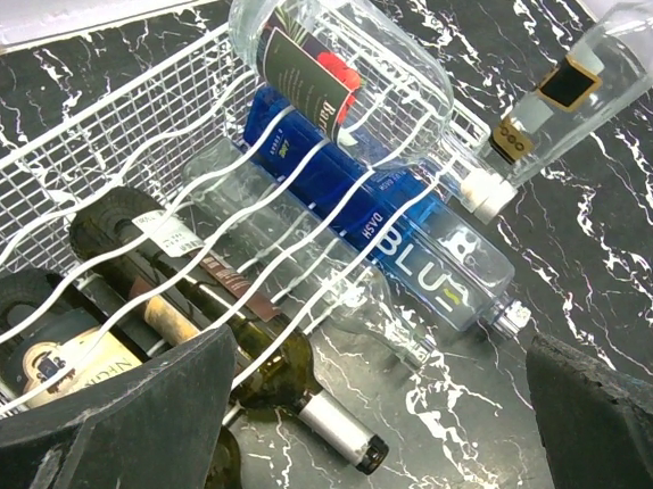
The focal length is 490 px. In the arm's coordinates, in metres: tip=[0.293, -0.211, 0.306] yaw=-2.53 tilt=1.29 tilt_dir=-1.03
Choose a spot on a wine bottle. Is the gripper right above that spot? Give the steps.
Wine bottle: pixel (612, 67)
Spot straight below the gripper: (304, 426)
Offset right in the picture ≈ 0.214 m
Offset up in the picture ≈ 0.265 m
Picture right, in the arm's axes = (cos(yaw), sin(yaw)) = (cos(-2.53), sin(-2.53)) = (-0.819, -0.574)
Picture up, in the arm's axes = (-sin(yaw), cos(yaw)) = (0.574, -0.819)
Move = offset right · picture right + offset up · picture up = 0.214 · (-0.819, -0.574) + 0.265 · (0.574, -0.819) = (-0.023, -0.340) m
Target = tip + move = (0.293, -0.211) + (-0.023, -0.340) = (0.270, -0.551) m
Length of the move = √((-0.023)² + (-0.340)²) = 0.341 m
Lined up (within 0.02 m)? 0.341 ≥ 0.02, so no
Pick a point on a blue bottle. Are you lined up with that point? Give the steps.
Blue bottle: pixel (431, 255)
Spot straight below the gripper: (304, 426)
Offset right in the picture ≈ 0.097 m
Offset up in the picture ≈ 0.141 m
Picture right, in the arm's axes = (cos(yaw), sin(yaw)) = (cos(-2.53), sin(-2.53)) = (-0.819, -0.574)
Picture up, in the arm's axes = (-sin(yaw), cos(yaw)) = (0.574, -0.819)
Move = offset right · picture right + offset up · picture up = 0.097 · (-0.819, -0.574) + 0.141 · (0.574, -0.819) = (0.001, -0.171) m
Target = tip + move = (0.293, -0.211) + (0.001, -0.171) = (0.294, -0.382) m
Length of the move = √(0.001² + (-0.171)²) = 0.171 m
Lined up (within 0.02 m)? 0.171 ≥ 0.02, so no
